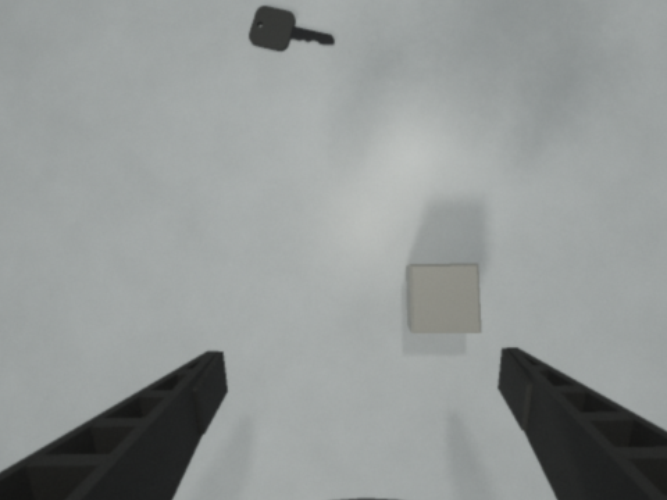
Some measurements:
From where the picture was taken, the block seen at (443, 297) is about 0.183 m away.
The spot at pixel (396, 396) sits 0.217 m from the camera.
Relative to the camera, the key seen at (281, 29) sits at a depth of 0.241 m.
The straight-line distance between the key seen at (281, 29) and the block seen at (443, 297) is 0.201 m.
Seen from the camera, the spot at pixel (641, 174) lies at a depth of 0.205 m.
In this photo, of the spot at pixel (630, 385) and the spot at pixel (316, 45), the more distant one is the spot at pixel (316, 45).
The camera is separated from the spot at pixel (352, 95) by 0.234 m.
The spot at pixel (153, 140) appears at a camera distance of 0.251 m.
